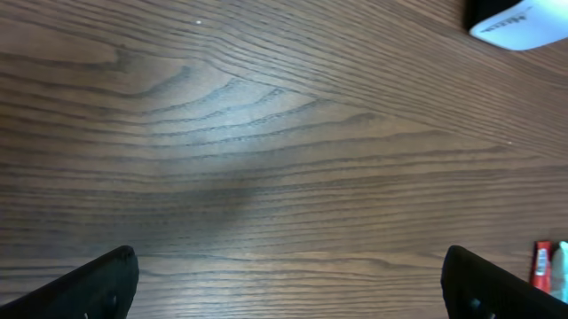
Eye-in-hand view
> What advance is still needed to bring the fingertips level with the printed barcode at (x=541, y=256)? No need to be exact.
About 20 cm.
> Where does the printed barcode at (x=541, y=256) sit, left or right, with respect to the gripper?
Right, judging by the image.
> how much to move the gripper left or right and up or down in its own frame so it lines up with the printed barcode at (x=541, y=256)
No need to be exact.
It's 33 cm right and 20 cm down.
